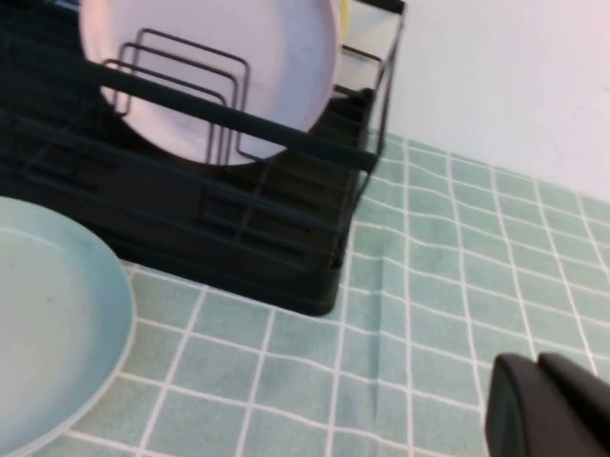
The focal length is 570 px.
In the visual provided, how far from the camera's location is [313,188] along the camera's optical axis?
49.6 centimetres

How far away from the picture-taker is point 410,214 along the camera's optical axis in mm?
532

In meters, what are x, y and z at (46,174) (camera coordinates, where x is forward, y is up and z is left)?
(0.412, 0.043, 0.178)

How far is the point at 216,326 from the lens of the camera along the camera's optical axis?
0.372 metres

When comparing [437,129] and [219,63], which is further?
[437,129]

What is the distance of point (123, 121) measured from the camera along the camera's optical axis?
47.0 centimetres

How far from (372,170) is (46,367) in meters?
0.210

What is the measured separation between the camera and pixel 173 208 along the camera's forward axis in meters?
0.424

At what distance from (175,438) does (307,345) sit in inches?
4.24

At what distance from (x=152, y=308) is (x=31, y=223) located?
96 mm

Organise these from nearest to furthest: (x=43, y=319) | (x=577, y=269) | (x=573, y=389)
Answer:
1. (x=573, y=389)
2. (x=43, y=319)
3. (x=577, y=269)

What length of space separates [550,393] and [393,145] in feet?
1.803

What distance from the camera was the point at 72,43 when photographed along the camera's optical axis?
544mm

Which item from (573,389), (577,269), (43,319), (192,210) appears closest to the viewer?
(573,389)

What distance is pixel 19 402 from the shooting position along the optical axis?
298 mm

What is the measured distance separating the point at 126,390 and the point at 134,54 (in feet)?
0.824

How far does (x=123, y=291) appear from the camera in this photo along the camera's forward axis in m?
0.351

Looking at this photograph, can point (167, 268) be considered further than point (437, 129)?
No

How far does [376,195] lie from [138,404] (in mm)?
305

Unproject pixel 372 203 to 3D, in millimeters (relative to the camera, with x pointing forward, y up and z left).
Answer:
(529, 29, -69)

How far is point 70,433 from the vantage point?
0.297 metres

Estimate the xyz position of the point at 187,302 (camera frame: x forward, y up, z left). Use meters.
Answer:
(0.381, -0.045, 0.073)
